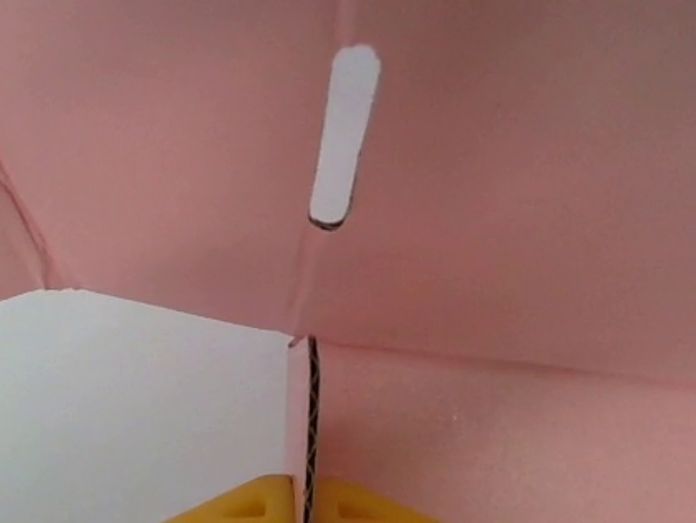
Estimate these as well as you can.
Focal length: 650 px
> Tell me the distance from the camera to pixel [277, 490]. I need it in metres. Answer in JSON.
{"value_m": 0.085}
> What depth would a depth sensor at the camera report for pixel [280, 500] (metres)? Answer in JSON.
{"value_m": 0.081}
> How far are pixel [280, 500] and pixel [42, 370] from each other (metres)? Answer in JSON.
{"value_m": 0.179}
> Find the real distance, not the image one, between pixel [10, 413] and pixel [277, 490]. I need it in metres. Answer in JSON.
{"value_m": 0.182}
> Please tell me the depth of pixel [30, 470] as seen from the camera. I need it in metres. Answer in JSON.
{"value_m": 0.216}
> Under 0.3 m from the camera, pixel [92, 355]? Answer in JSON.
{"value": true}
> What's the depth to pixel [70, 362] (metres)? Answer in JSON.
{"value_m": 0.227}
> What distance separates pixel [10, 413] from the camera (metres)? Answer in JSON.
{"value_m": 0.225}
